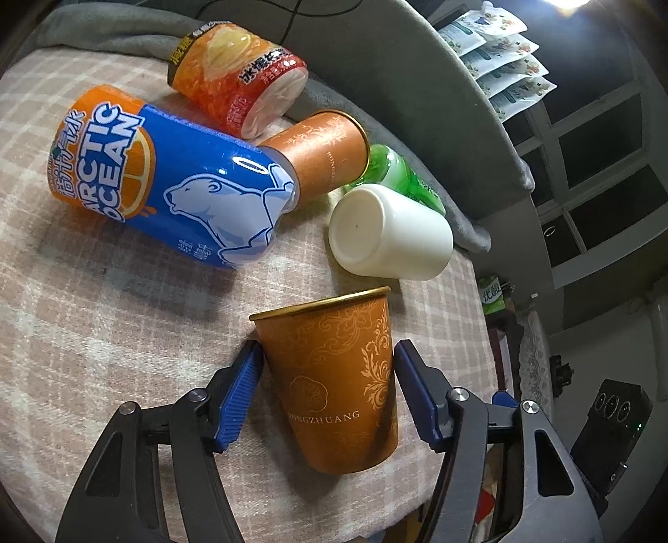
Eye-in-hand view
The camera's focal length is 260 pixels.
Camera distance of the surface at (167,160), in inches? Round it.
Maybe 3 inches.
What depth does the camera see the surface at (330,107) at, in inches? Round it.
9 inches, roughly.
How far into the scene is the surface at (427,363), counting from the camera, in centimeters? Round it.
Estimated at 24 centimeters.
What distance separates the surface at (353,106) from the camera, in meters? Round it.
Somewhere near 0.25 meters.
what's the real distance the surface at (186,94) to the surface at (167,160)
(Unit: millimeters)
It comes to 124 millimeters.
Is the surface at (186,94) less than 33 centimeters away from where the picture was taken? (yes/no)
Yes.
